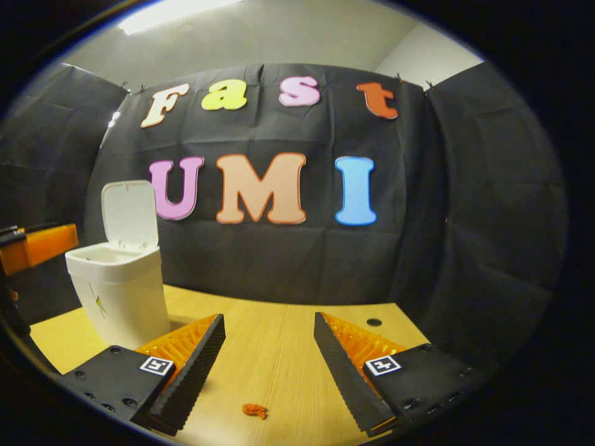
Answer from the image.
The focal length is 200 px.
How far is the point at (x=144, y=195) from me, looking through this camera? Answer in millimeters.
396 mm

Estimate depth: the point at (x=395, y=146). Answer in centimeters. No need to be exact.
78 cm

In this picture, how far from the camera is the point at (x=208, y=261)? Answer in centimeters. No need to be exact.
77 cm

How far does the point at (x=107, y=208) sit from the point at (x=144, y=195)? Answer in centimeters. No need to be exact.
15 cm

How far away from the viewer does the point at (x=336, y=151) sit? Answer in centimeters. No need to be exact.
77 cm

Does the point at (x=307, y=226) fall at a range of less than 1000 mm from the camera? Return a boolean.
True

